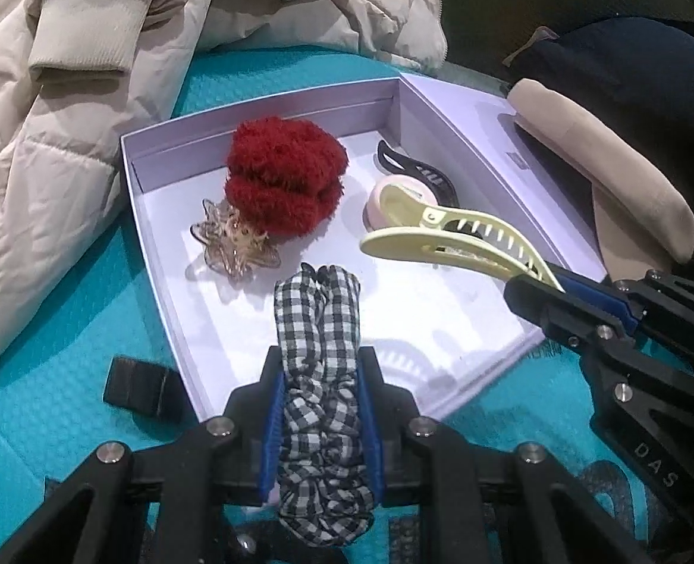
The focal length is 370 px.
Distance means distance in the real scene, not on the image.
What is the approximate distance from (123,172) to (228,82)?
0.420 ft

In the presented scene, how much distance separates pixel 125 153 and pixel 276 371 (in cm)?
17.3

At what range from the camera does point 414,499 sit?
0.070m

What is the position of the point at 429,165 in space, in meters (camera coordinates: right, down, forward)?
(0.066, -0.090, 0.271)

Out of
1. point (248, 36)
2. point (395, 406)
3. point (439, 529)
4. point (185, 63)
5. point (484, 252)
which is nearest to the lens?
point (439, 529)

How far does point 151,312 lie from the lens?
203mm

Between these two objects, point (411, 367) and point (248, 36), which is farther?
point (248, 36)

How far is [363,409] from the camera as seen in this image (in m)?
0.098

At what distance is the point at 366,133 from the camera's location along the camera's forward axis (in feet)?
1.008

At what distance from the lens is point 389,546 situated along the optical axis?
0.166 metres

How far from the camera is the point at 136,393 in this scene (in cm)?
14.6

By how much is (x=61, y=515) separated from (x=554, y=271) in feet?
0.600

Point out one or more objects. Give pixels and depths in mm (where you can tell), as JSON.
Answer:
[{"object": "teal mat", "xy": [47, 349], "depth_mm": 173}, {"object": "box", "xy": [147, 206]}]

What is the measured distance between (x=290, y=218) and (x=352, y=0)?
267 mm

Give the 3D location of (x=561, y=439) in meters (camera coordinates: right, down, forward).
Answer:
(0.155, 0.115, 0.213)

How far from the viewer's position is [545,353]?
0.243 meters

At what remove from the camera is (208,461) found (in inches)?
2.64

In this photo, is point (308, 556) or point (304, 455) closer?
point (304, 455)
